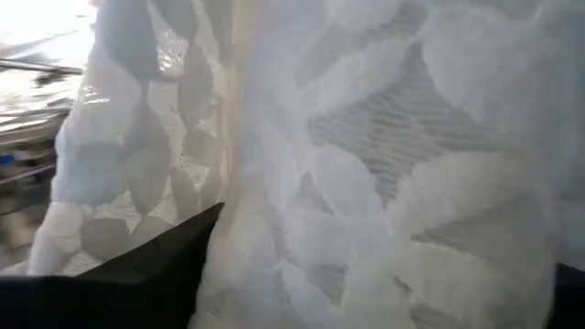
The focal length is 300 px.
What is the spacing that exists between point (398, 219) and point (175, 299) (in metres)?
0.050

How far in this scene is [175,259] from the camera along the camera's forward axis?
0.064 metres

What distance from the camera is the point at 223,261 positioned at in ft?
0.224

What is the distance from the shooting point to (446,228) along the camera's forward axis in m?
0.057

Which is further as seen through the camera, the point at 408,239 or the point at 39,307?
the point at 408,239

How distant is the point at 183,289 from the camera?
67mm

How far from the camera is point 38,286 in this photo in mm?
34

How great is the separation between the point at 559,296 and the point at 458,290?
1.6 centimetres

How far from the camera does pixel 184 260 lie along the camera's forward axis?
67 mm

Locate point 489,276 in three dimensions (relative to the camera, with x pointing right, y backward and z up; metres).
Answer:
(0.038, -0.057, -0.021)

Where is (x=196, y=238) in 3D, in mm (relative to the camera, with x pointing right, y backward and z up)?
(-25, -75, -18)

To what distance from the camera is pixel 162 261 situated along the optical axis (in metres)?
0.063

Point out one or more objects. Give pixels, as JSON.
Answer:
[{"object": "white fabric", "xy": [384, 156]}]

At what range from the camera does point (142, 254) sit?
0.216 feet

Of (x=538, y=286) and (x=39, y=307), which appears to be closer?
(x=39, y=307)

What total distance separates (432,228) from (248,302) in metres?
0.041

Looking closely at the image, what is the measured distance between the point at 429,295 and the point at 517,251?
20mm
